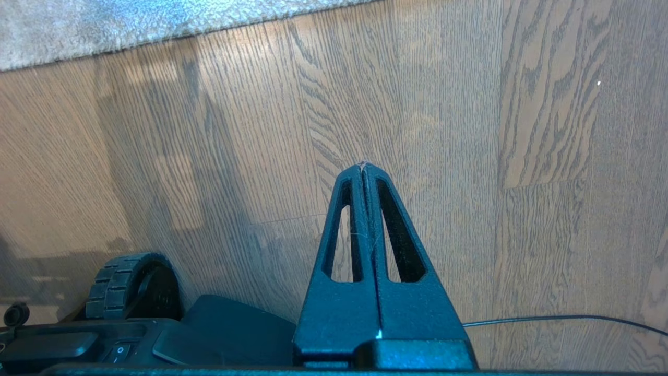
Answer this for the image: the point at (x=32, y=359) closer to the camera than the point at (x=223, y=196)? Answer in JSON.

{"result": true}

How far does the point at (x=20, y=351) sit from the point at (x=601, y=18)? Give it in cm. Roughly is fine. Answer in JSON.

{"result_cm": 74}

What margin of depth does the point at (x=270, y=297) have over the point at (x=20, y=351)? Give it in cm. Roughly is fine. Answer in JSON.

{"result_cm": 23}

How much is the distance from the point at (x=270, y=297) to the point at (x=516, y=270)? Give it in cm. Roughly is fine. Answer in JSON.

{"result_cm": 41}

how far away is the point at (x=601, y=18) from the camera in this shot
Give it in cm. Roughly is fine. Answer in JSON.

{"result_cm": 39}

